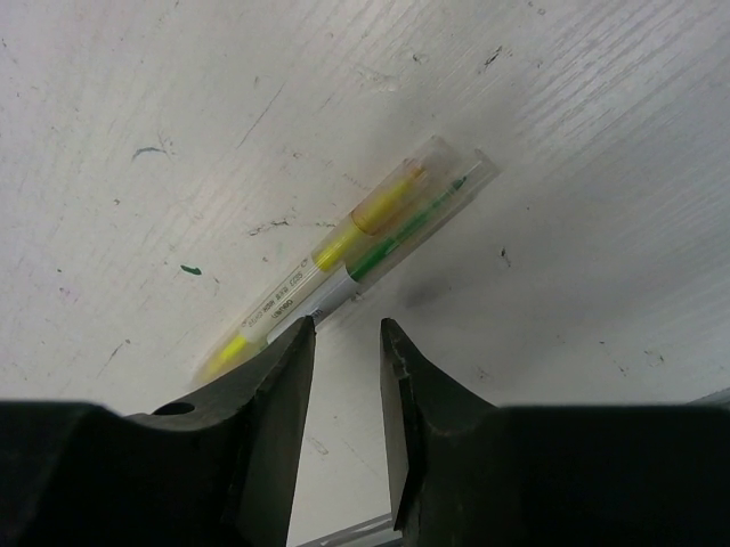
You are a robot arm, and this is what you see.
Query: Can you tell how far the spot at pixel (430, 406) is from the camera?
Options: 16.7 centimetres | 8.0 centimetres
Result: 8.0 centimetres
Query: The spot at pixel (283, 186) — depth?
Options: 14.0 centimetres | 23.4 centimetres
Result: 14.0 centimetres
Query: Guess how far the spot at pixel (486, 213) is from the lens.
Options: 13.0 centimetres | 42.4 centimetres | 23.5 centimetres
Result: 13.0 centimetres
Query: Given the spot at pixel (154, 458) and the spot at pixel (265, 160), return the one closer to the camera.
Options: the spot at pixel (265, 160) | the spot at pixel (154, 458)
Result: the spot at pixel (154, 458)
